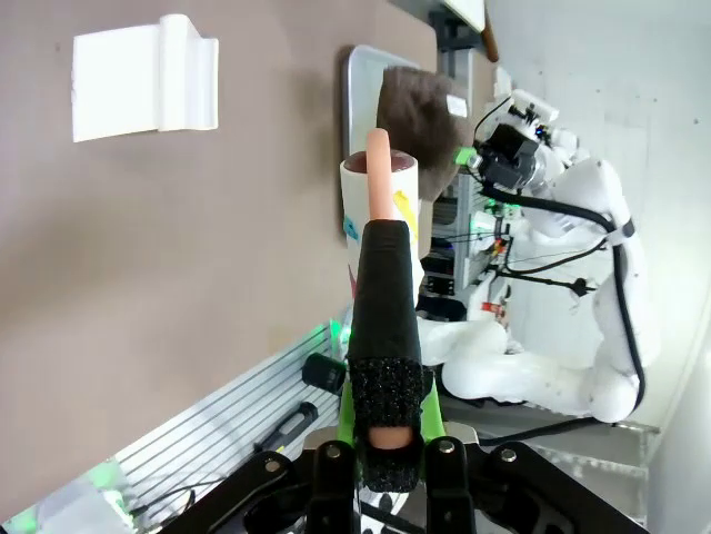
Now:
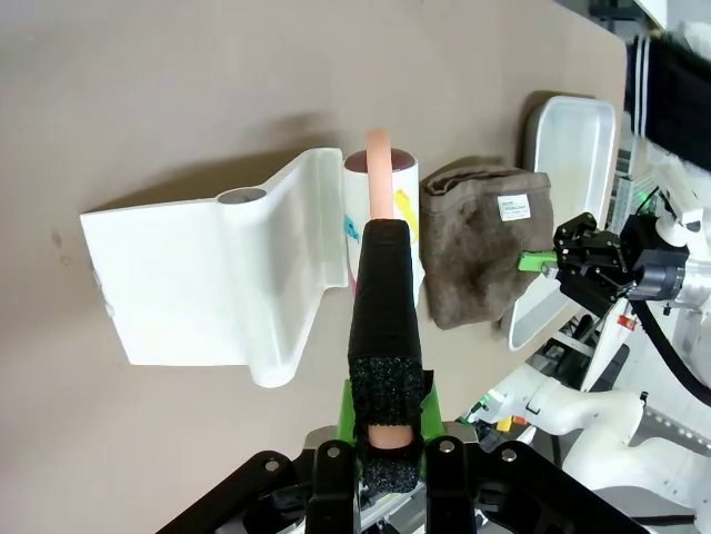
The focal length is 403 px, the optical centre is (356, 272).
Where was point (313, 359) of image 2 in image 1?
[193, 189]
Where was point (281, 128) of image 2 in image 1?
hidden
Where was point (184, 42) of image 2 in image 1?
out of view
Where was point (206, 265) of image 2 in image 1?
[144, 56]
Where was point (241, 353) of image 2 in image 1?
[154, 114]
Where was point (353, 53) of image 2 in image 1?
out of view
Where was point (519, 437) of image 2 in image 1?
hidden
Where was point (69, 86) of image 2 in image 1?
out of view
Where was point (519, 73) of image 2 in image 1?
[334, 29]
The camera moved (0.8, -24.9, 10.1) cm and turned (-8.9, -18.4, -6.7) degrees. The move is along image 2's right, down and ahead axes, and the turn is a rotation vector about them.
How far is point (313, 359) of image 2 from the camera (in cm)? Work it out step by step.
Match in image 1: (193, 189)
Lens distortion: too large to triangulate
Estimated depth ≈ 33.8 cm
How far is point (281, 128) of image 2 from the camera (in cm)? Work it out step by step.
Match in image 1: hidden, so can't triangulate
Estimated depth ≈ 24.4 cm
